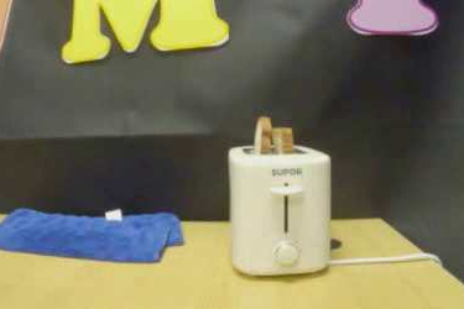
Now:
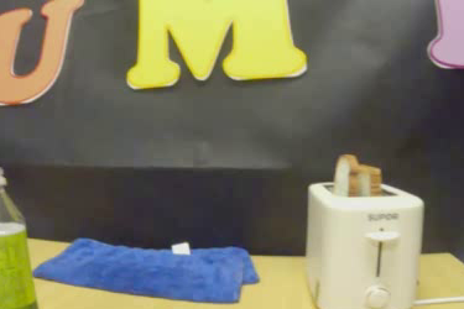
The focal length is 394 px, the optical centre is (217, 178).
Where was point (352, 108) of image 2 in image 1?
[272, 74]
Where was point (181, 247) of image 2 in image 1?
[113, 214]
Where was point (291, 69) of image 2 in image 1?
[214, 39]
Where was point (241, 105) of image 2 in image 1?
[167, 75]
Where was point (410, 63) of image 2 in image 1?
[330, 31]
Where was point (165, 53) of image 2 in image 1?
[97, 28]
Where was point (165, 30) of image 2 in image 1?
[97, 6]
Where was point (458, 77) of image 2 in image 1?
[381, 44]
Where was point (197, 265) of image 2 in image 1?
[125, 229]
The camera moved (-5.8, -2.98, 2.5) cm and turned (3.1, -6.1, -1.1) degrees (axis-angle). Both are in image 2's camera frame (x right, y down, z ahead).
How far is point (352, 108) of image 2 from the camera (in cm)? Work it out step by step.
Same point in image 1: (272, 74)
Lens distortion: too large to triangulate
Depth by eye ~ 62.4 cm
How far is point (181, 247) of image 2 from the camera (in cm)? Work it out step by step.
Same point in image 1: (113, 214)
Lens distortion: too large to triangulate
Depth by eye ~ 74.7 cm
